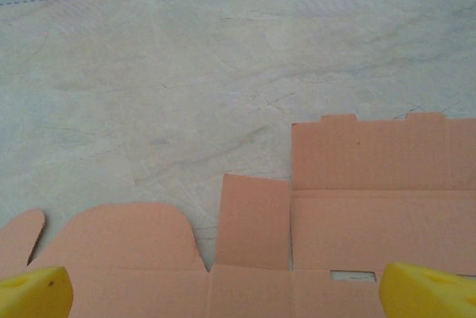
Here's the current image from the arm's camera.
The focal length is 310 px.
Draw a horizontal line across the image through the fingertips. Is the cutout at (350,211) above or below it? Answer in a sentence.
In the image, the cutout at (350,211) is above the fingertips.

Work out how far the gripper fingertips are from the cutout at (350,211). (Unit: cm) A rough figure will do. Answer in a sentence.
I'd put it at 10 centimetres.

